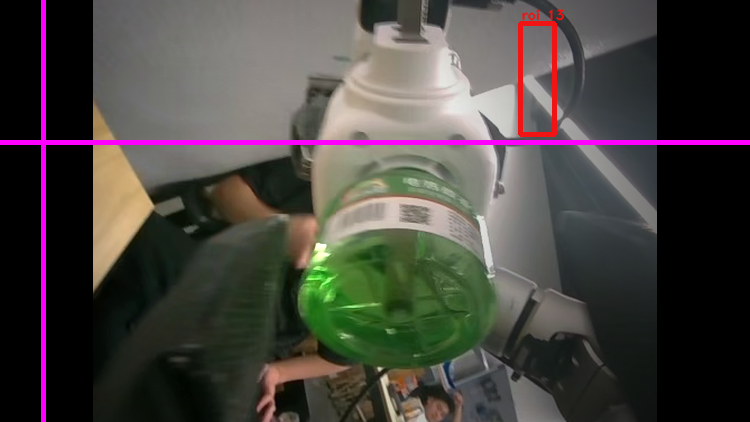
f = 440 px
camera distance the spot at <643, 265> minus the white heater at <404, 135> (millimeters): -53
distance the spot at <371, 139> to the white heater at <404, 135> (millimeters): 9
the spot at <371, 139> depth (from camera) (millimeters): 128
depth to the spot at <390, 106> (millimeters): 124
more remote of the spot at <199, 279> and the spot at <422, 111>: spot at <422, 111>
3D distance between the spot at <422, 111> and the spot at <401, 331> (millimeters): 60
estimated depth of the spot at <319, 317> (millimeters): 111
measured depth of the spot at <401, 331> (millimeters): 113
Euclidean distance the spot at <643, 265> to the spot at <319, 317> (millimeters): 72
